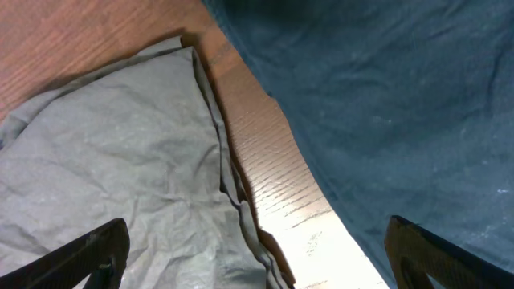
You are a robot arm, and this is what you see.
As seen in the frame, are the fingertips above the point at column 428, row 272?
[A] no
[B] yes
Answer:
B
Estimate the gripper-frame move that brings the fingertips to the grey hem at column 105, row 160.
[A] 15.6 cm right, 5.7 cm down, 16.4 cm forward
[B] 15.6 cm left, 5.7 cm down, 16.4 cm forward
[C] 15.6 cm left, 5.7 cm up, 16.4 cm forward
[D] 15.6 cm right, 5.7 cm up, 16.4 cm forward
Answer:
B
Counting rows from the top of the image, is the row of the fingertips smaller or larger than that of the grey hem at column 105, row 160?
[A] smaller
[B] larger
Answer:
B
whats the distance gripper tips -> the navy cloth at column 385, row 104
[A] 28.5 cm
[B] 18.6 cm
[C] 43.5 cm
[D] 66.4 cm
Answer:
B
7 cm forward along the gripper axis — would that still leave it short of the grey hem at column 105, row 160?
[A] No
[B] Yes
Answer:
B
